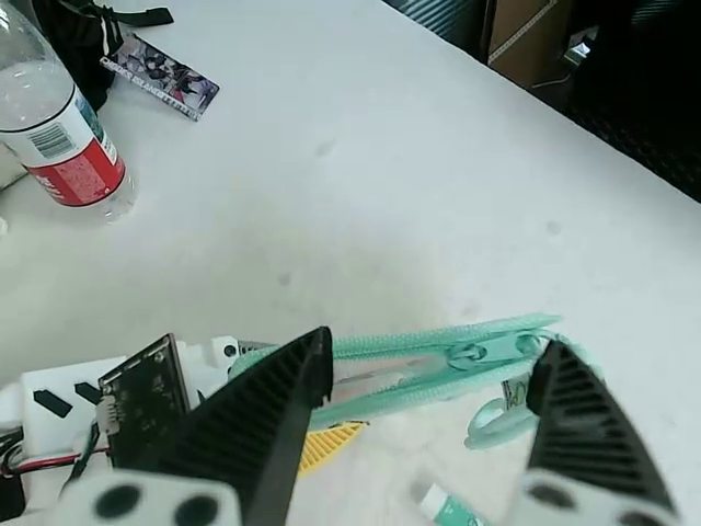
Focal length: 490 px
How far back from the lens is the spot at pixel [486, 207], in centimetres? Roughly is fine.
About 43 centimetres

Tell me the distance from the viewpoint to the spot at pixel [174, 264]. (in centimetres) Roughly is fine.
About 40 centimetres

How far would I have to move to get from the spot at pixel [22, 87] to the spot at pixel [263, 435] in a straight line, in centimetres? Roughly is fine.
About 32 centimetres

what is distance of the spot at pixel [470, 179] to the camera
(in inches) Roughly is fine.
About 17 inches

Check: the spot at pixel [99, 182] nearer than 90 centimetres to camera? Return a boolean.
True

